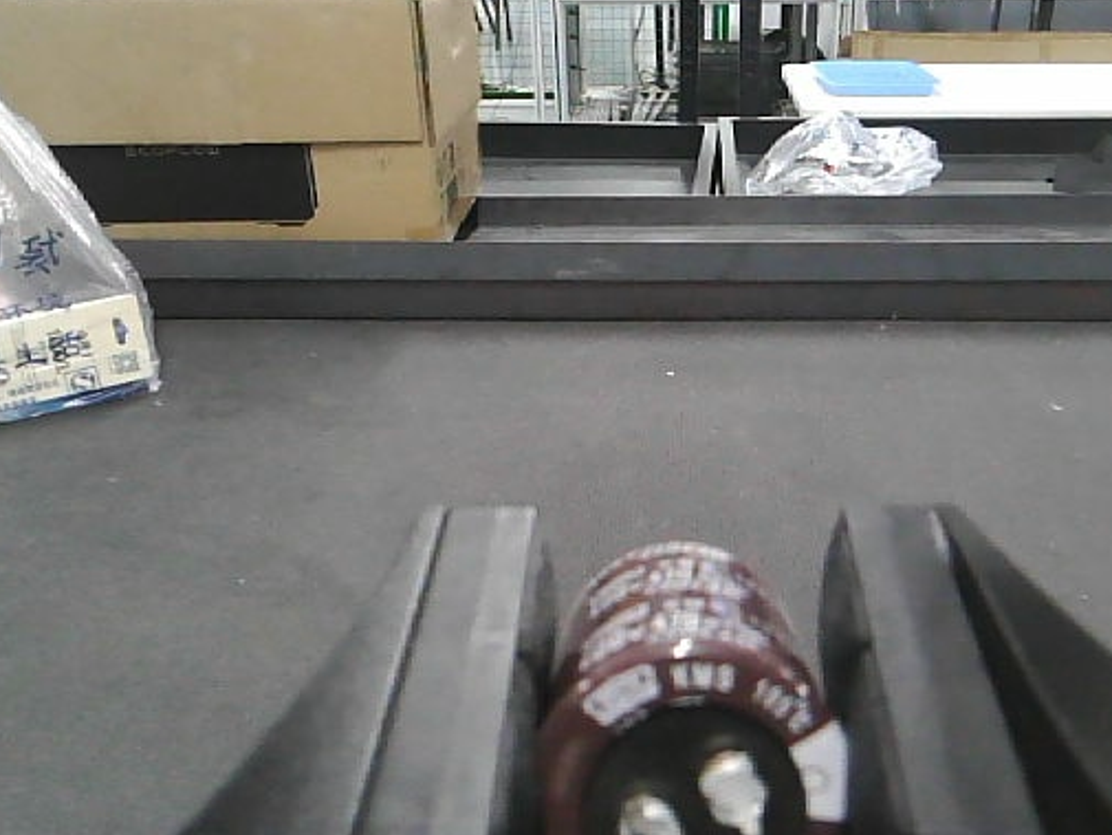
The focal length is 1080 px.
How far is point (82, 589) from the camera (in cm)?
61.3
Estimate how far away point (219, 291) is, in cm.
95.4
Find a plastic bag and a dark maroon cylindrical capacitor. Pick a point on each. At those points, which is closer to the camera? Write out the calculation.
Plastic bag: pixel (831, 153), depth ≈ 156.9 cm
Dark maroon cylindrical capacitor: pixel (690, 736), depth ≈ 8.7 cm
Comparison: 8.7 < 156.9
Answer: dark maroon cylindrical capacitor
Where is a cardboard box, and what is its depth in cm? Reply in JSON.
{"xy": [175, 76], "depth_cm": 90.4}
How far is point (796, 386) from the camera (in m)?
0.839
